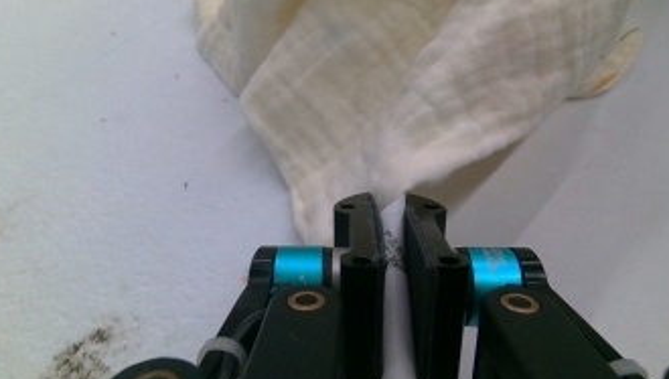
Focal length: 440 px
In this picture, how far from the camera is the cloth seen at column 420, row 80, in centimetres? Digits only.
13.1

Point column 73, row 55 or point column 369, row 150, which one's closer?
point column 369, row 150

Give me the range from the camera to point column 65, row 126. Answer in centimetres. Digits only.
20.0

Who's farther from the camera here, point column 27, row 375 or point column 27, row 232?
point column 27, row 232

